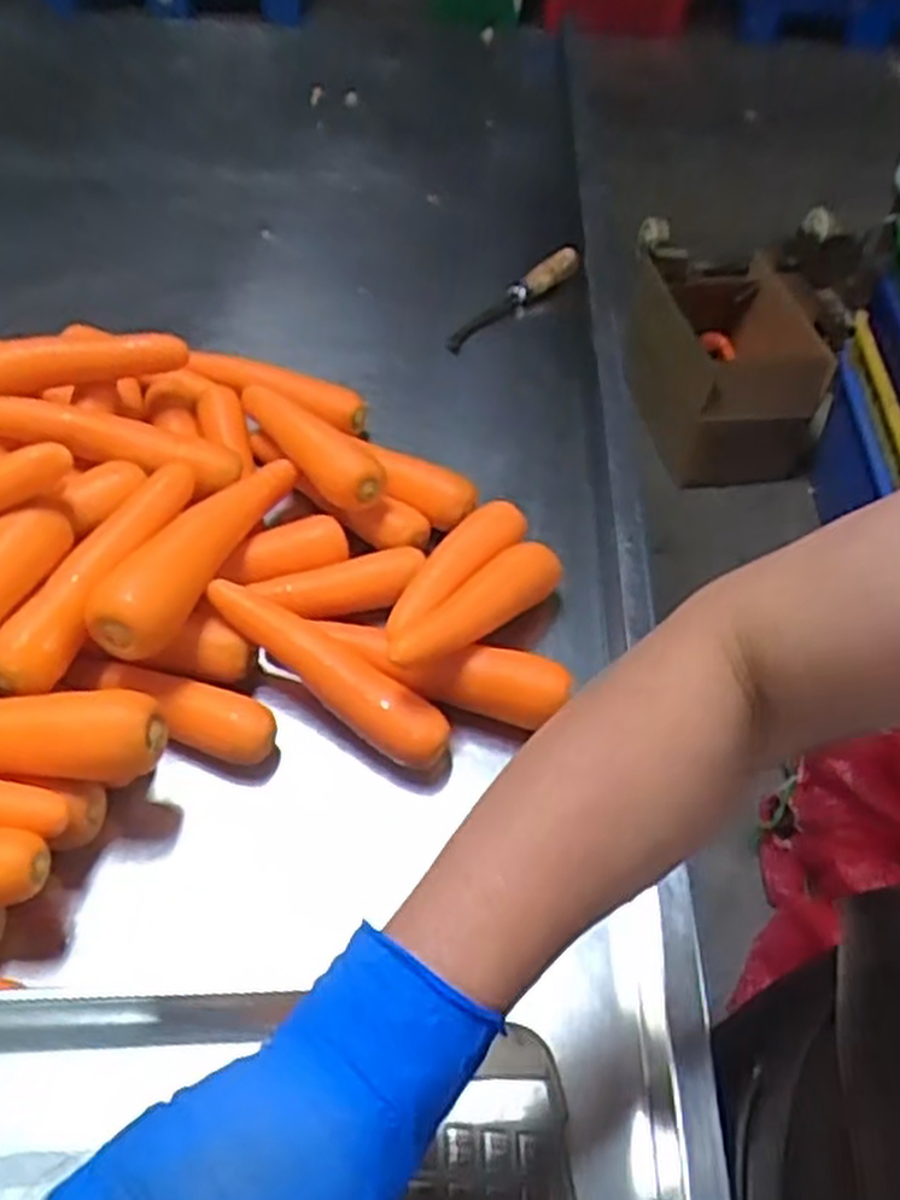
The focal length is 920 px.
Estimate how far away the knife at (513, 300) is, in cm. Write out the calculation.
Edge pixels: (449, 352), (578, 250)
Actual size parallel to the image plane ≈ 18.9 cm
Size in the image = √((578 − 449)² + (352 − 250)²) = 164 px
Depth = focal length × actual size / size in the image = 920 × 18.9 / 164 = 106.0 cm
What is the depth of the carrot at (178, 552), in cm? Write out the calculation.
Edge pixels: (280, 459), (120, 660)
Actual size parallel to the image plane ≈ 17.6 cm
Size in the image = √((280 − 120)² + (660 − 459)²) = 257 px
Depth = focal length × actual size / size in the image = 920 × 17.6 / 257 = 63.0 cm
